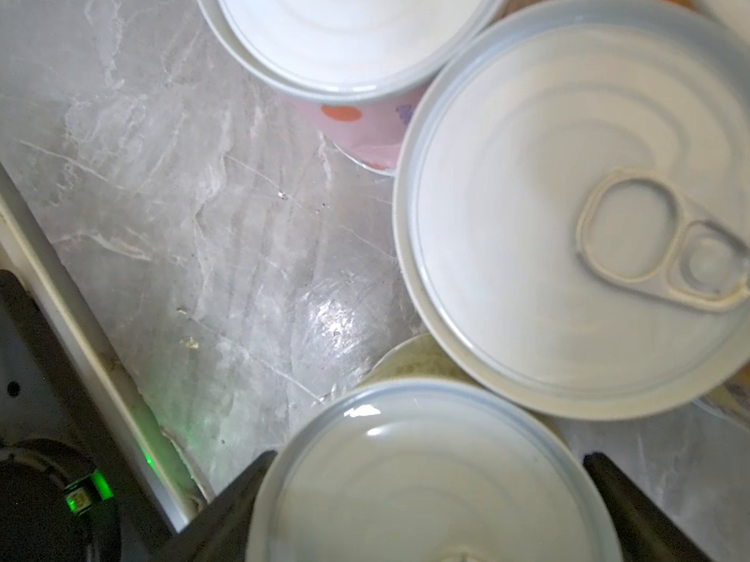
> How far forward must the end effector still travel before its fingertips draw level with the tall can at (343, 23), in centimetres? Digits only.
2.5
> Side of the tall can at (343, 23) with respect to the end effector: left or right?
left
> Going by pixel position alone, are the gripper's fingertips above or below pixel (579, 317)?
below
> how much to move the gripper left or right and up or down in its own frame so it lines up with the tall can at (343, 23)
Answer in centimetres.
left by 1.8, up by 9.7
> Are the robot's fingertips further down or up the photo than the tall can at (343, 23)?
down
